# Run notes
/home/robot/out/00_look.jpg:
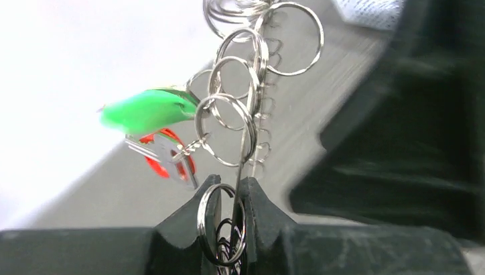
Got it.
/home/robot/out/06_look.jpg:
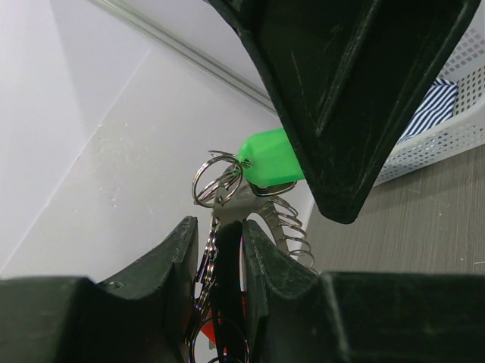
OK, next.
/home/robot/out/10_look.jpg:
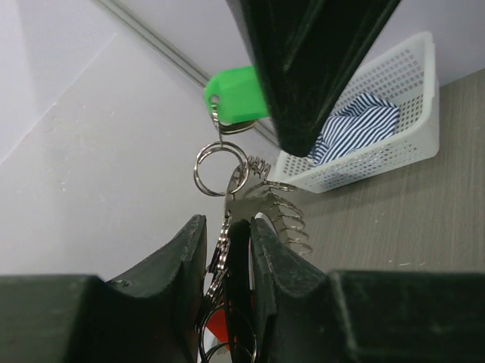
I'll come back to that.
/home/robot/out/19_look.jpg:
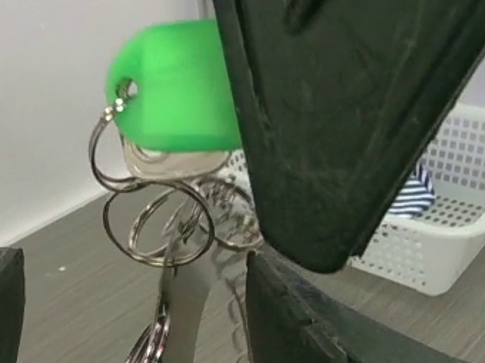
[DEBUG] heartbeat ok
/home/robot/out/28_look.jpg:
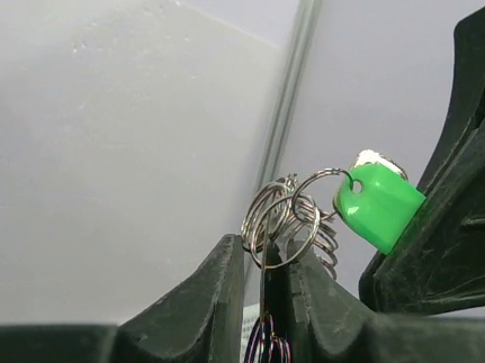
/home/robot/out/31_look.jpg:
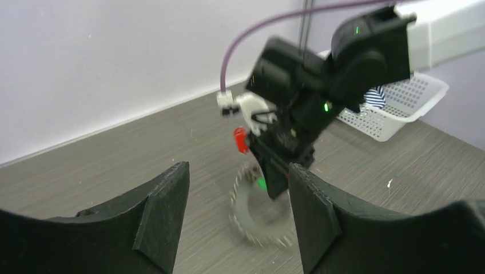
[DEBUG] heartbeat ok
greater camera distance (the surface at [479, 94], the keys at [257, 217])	the surface at [479, 94]
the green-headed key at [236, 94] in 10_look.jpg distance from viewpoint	13.5 centimeters
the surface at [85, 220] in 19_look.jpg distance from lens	82.4 centimeters
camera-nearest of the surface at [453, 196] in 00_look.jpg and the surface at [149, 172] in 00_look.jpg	the surface at [453, 196] in 00_look.jpg
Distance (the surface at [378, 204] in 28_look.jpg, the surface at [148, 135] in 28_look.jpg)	72.7 centimeters
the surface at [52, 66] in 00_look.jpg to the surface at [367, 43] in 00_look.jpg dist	59.0 centimeters
